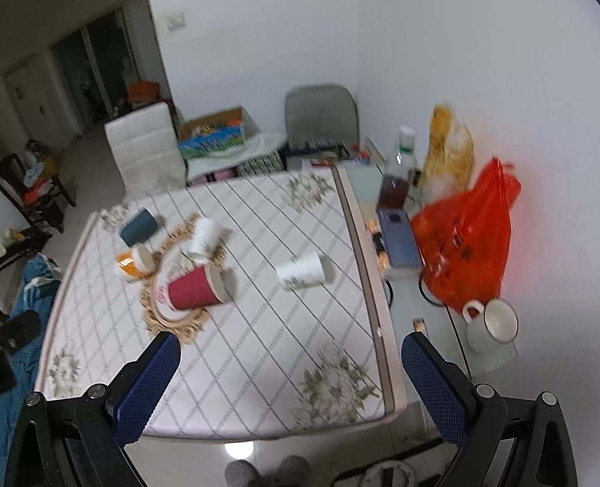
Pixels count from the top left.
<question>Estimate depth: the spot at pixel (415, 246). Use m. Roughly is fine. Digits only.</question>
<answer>0.53</answer>
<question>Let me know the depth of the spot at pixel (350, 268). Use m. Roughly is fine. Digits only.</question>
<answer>0.58</answer>
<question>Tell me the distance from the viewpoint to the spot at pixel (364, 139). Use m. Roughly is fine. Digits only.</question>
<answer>1.32</answer>
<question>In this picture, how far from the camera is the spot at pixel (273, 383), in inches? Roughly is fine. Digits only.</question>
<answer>17</answer>
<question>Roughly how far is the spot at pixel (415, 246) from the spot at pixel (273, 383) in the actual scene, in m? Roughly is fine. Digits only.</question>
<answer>0.39</answer>
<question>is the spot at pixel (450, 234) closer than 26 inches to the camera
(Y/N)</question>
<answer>Y</answer>
